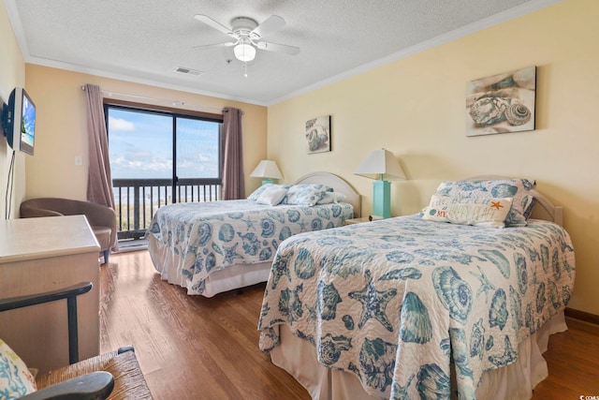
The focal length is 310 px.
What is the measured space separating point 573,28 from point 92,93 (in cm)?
480

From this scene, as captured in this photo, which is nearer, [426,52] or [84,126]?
[426,52]

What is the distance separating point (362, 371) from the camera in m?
1.22

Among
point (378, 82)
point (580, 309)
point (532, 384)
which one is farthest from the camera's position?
point (378, 82)

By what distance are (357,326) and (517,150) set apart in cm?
217

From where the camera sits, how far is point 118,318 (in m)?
2.32

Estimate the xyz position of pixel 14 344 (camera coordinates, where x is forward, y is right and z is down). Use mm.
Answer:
(1084, -1000, 506)

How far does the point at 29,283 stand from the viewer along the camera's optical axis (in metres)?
1.10

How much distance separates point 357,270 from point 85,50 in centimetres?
370

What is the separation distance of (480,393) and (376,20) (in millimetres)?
2681

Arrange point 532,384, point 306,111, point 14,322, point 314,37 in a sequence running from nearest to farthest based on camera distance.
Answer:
point 14,322 → point 532,384 → point 314,37 → point 306,111

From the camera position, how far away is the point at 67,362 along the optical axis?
1.17 m

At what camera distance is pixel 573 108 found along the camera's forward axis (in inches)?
88.0

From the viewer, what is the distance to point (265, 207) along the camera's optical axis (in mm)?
3371

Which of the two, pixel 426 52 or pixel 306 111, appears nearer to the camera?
pixel 426 52

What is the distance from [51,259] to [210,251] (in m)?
1.51

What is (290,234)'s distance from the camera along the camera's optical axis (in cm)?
311

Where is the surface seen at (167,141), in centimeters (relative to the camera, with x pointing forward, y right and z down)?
(478, -205, -90)

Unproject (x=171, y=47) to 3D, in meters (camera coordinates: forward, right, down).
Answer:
(3.19, -1.32, -1.57)

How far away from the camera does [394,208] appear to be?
11.3 feet

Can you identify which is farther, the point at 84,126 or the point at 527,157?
the point at 84,126

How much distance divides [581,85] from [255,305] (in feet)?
9.70

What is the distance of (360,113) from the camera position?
149 inches
